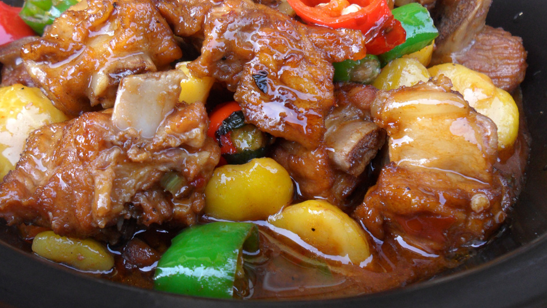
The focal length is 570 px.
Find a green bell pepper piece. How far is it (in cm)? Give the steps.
Position in the image: (205, 259)
Edges: (154, 287), (256, 230)
Apparent span = √((256 − 154)² + (287 − 230)²) = 117 px
Physical span ≈ 2.6 cm
Depth = focal length × physical span ÷ apparent span = 570 × 2.6 ÷ 117 = 12.7 cm
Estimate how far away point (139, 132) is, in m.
0.13
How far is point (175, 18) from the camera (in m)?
0.15
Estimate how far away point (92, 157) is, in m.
0.13
